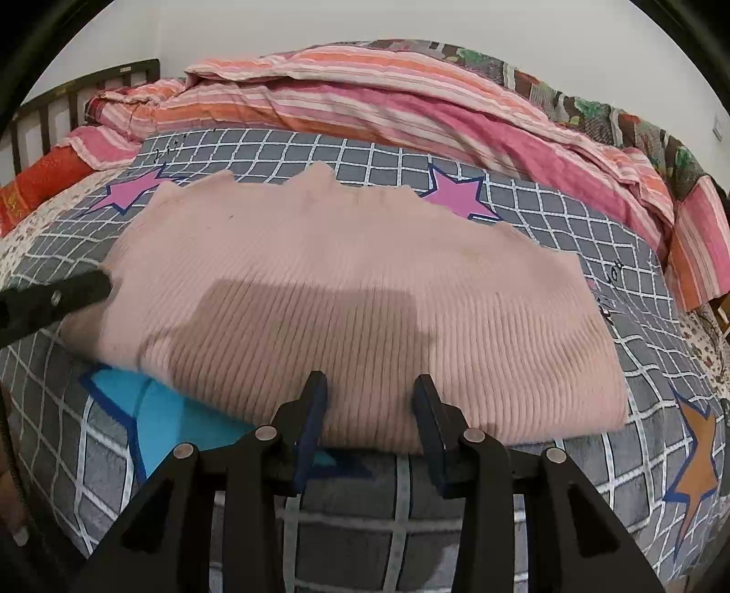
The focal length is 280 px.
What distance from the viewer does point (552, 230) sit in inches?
12.27

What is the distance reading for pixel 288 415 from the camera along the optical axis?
0.083 meters

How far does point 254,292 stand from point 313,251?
4.6cm

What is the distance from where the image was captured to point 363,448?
102mm

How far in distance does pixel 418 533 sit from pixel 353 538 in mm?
26

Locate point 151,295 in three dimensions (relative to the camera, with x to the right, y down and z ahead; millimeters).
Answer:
(-113, -8, 113)

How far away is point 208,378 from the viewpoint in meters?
0.099

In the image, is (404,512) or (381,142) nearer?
(404,512)

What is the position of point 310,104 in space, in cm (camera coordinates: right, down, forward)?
(-10.0, -34.0, 36.6)

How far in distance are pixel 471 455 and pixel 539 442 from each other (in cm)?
6.4

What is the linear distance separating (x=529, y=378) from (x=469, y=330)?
0.128ft

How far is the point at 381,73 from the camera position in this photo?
1.067ft

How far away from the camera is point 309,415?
8.4cm

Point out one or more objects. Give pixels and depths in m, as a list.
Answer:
- sweater [365, 283]: 0.146 m

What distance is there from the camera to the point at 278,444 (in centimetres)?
7.0

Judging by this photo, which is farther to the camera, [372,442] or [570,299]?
[570,299]

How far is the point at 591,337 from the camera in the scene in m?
0.124

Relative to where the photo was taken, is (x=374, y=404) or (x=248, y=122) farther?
(x=248, y=122)
